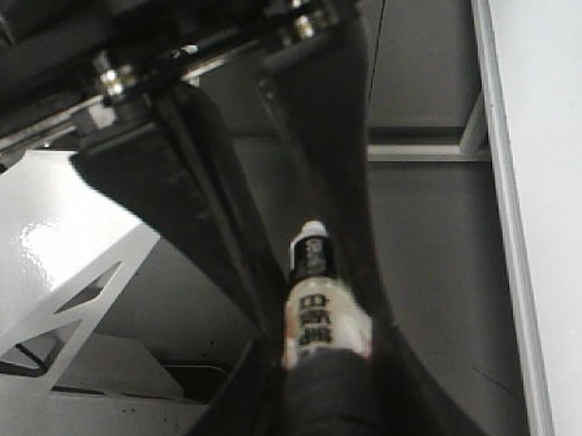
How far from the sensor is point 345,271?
0.154 meters

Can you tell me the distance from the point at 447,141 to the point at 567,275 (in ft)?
2.619

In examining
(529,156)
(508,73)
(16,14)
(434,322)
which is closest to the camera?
(16,14)

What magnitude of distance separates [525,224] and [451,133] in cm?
74.6

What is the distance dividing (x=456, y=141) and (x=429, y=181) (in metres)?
0.097

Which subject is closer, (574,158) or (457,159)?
(574,158)

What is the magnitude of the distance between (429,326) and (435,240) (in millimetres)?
165

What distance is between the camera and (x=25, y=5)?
0.387 ft

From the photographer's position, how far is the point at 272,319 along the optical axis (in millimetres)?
151

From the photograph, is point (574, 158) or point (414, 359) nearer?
point (414, 359)

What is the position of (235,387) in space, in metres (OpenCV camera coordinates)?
(-0.008, 0.024, 0.093)

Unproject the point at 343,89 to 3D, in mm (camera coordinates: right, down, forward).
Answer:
(10, -26, 127)

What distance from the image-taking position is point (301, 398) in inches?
3.50

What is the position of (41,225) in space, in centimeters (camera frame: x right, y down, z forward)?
(-16.0, 0.5, 42.1)

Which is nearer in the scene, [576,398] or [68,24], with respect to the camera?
[68,24]

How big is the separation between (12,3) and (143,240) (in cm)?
30.8

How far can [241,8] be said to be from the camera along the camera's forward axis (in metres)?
0.129

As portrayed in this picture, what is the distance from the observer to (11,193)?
0.430 meters

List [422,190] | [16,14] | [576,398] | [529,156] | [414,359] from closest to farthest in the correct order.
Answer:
[414,359] → [16,14] → [576,398] → [529,156] → [422,190]

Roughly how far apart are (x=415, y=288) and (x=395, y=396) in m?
1.092

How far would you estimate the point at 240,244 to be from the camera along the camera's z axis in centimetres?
14.4

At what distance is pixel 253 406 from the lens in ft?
0.287

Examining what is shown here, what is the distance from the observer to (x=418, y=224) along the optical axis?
120.6 cm
